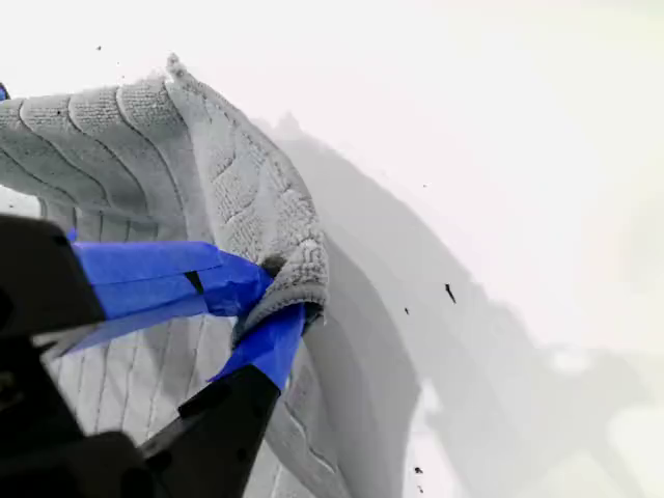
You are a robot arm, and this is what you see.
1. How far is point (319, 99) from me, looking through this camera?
It's roughly 0.225 metres from the lens.
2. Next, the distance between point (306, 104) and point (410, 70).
It's about 0.052 metres.
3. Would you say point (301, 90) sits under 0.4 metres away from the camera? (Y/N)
Y
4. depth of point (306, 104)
0.227 metres from the camera.
